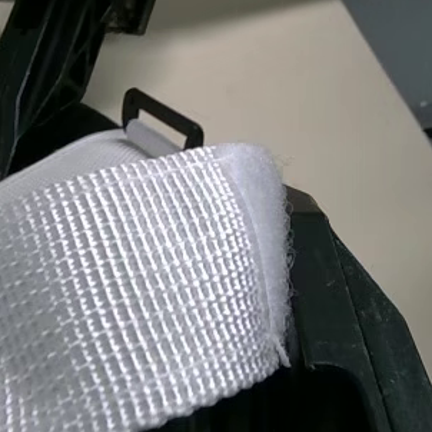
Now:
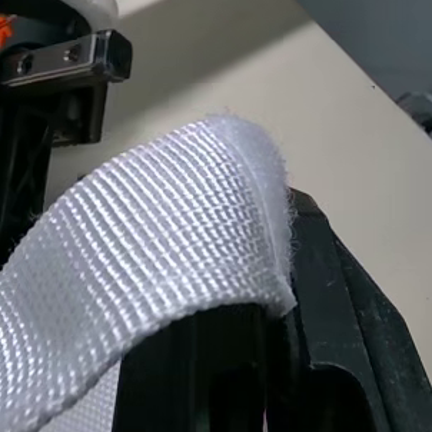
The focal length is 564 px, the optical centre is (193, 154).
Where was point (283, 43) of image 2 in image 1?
[312, 16]
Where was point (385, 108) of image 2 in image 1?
[390, 97]
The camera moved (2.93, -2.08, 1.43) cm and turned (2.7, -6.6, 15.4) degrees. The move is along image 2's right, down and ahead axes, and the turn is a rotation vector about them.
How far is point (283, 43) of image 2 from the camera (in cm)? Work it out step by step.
Same point in image 1: (312, 16)
Lens distortion: small
Corrected for the turn = (312, 16) rotated by (-2.7, 6.6, -15.4) degrees = (341, 5)
Shift in x = 341 − 283 = 58 px
Pixels from centre = 341 − 193 = 148 px
Depth = (focal length × move right − pixels from centre × move ahead) / shift = (564 × 2.93 − 148 × 1.43) / 58 = (1652.52 − 211.64) / 58 = 1440.88 / 58 = 24.8 cm
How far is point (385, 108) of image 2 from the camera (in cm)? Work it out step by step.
Same point in image 1: (390, 97)
Lens distortion: small
Corrected for the turn = (390, 97) rotated by (-2.7, 6.6, -15.4) degrees = (444, 60)
Shift in x = 444 − 385 = 59 px
Pixels from centre = 444 − 193 = 251 px
Depth = (focal length × move right − pixels from centre × move ahead) / shift = (564 × 2.93 − 251 × 1.43) / 59 = (1652.52 − 358.93) / 59 = 1293.59 / 59 = 21.9 cm
